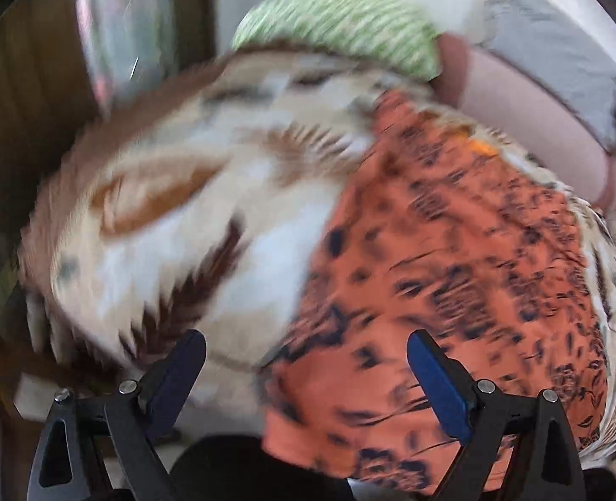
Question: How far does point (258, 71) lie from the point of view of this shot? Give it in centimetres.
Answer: 41.6 centimetres

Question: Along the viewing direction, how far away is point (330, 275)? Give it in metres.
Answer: 0.182 metres

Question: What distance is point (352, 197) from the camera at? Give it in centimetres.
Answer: 21.6 centimetres

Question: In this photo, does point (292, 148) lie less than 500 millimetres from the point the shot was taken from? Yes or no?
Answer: Yes

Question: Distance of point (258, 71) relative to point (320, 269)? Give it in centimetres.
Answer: 44.3 centimetres

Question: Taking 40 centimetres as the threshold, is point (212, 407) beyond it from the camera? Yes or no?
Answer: No

